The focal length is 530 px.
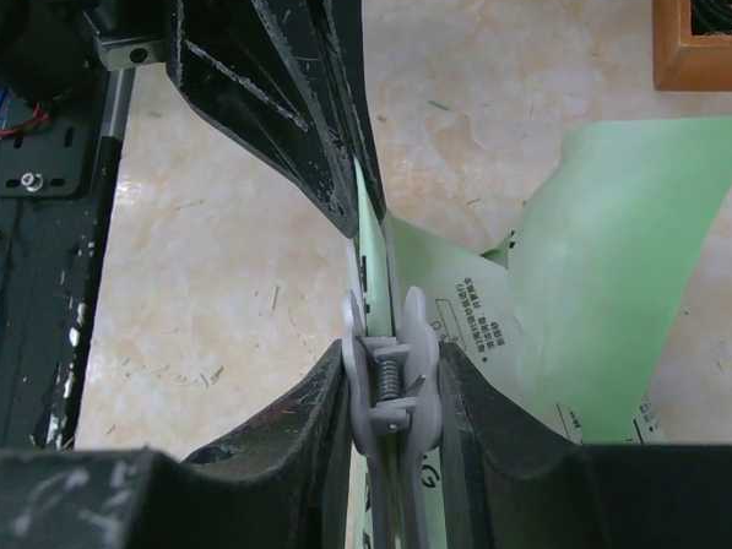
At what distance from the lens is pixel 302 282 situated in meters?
0.349

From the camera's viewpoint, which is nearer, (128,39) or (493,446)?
(493,446)

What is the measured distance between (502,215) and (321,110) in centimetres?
19.8

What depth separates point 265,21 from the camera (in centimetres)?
14.7

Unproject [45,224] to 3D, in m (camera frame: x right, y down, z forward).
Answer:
(-0.227, -0.035, 0.400)

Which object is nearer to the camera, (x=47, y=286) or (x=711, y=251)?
(x=711, y=251)

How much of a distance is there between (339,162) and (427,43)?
0.246 m

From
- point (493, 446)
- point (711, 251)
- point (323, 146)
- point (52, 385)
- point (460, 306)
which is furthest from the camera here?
point (52, 385)

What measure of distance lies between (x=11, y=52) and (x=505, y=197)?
1.090 ft

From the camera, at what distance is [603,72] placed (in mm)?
335

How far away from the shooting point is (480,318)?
0.201m

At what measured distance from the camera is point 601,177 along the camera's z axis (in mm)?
178

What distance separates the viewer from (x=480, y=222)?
1.086 ft

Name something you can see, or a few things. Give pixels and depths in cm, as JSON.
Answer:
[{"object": "grey spring clip", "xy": [390, 393], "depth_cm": 13.6}]

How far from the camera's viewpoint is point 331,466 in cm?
9.1

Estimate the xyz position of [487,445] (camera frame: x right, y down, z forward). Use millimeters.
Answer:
(18, 25, 77)

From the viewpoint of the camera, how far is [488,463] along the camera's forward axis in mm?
66

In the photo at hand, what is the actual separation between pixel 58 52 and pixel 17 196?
0.105 meters
